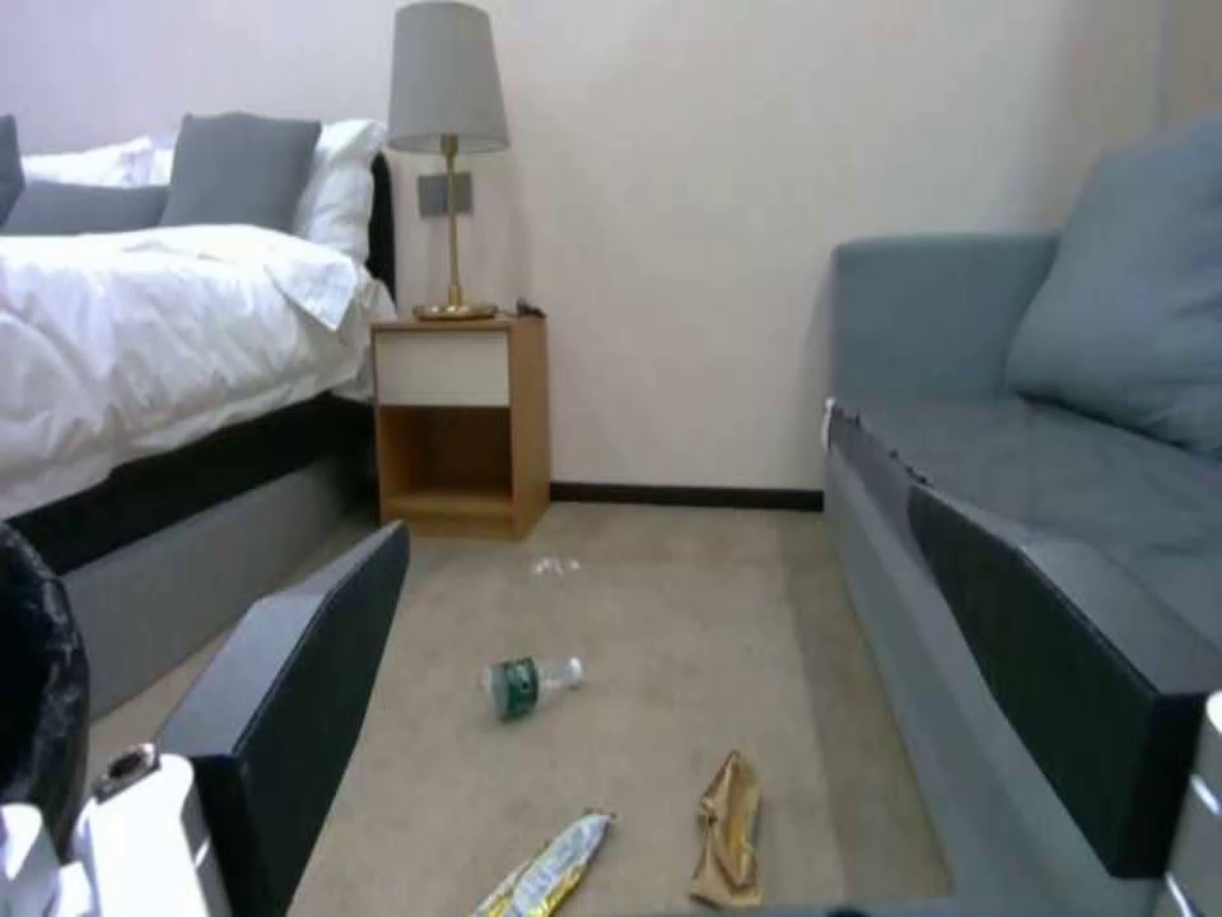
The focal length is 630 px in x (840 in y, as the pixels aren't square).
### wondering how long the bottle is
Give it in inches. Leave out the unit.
6.5

